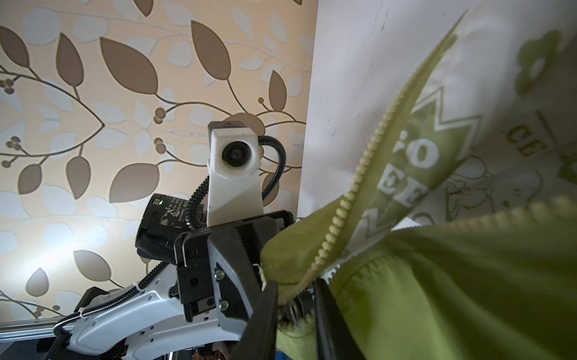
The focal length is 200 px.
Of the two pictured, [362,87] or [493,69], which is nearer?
[493,69]

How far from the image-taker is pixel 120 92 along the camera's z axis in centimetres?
52.8

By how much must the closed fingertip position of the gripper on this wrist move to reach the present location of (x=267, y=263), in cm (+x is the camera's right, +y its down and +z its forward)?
(-1.6, 0.1, 3.0)

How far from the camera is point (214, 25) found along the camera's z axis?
1.810 ft

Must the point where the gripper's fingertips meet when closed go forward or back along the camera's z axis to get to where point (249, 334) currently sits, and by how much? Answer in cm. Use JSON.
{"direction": "back", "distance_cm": 3.1}

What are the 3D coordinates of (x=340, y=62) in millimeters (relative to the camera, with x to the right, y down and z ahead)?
(87, -205, 392)

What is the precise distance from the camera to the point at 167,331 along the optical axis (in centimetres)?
33.4

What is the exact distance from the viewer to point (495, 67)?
6.5 centimetres

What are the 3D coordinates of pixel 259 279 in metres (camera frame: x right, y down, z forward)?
(-0.024, 0.064, 0.133)

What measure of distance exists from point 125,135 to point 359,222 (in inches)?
26.94

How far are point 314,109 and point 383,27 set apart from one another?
266mm

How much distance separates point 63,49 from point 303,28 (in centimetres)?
61.2

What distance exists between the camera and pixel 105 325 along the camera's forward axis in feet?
0.912

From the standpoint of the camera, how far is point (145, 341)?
0.327 metres

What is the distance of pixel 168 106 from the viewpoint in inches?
22.09

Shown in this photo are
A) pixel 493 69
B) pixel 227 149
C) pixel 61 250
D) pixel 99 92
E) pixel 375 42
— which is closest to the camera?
pixel 493 69

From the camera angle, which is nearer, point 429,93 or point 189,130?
point 429,93

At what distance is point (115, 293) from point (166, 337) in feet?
0.346

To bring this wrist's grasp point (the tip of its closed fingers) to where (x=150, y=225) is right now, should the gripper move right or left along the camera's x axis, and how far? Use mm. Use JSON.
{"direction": "left", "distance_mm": 144}

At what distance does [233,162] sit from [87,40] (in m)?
0.637

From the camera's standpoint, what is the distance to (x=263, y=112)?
627 mm

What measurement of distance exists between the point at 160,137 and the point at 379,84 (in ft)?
1.903

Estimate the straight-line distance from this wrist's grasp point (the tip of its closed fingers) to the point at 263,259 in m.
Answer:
0.039

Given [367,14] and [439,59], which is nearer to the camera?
[439,59]

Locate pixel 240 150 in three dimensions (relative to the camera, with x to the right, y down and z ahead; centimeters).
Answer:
(-4.5, -1.9, 16.5)

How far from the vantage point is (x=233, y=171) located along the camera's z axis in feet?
0.548

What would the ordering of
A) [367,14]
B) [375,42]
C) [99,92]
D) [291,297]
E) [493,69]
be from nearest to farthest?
[493,69] < [291,297] < [375,42] < [367,14] < [99,92]
